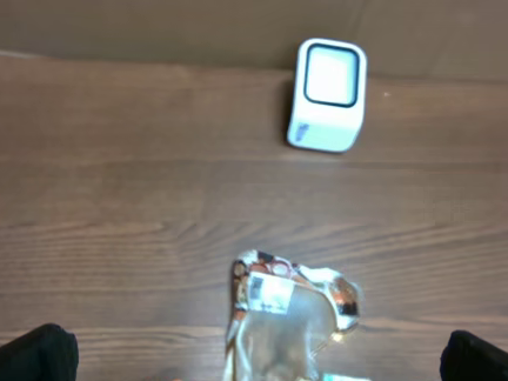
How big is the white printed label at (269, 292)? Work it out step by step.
Physical size ≈ 3.8 cm
Edge pixels: (266, 312), (272, 275)
Apparent size = sqrt((272 - 266)^2 + (312 - 275)^2) = 37 px
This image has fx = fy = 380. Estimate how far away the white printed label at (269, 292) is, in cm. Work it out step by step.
Depth = focal length * physical size / apparent size = 380 * 3.8 / 37 = 39.0 cm
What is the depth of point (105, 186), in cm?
47.2
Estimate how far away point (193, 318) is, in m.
0.420
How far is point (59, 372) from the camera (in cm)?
9.2
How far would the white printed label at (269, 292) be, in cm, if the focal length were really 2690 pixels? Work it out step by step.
Depth = focal length * physical size / apparent size = 2690 * 3.8 / 37 = 276.3 cm
